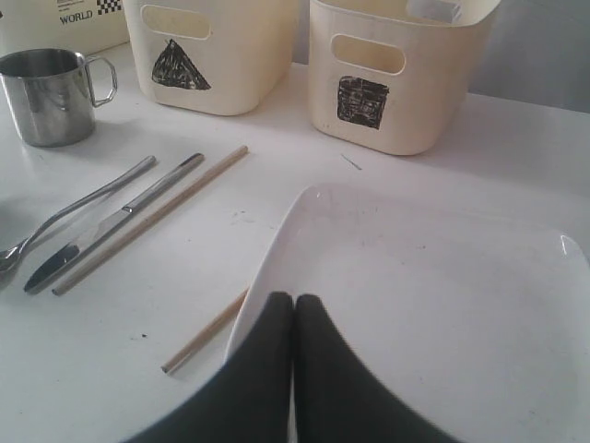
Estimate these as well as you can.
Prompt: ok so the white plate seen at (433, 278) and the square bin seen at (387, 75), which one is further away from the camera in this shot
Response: the square bin

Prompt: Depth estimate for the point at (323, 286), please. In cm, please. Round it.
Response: about 35 centimeters

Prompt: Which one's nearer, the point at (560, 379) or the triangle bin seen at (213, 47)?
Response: the point at (560, 379)

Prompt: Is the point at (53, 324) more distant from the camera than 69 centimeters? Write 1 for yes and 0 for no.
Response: 0

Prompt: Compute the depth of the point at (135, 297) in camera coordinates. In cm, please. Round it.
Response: about 34 centimeters

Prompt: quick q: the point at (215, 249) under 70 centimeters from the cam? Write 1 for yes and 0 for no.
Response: 1

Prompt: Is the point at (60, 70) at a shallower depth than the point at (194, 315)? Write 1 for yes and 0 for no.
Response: 0

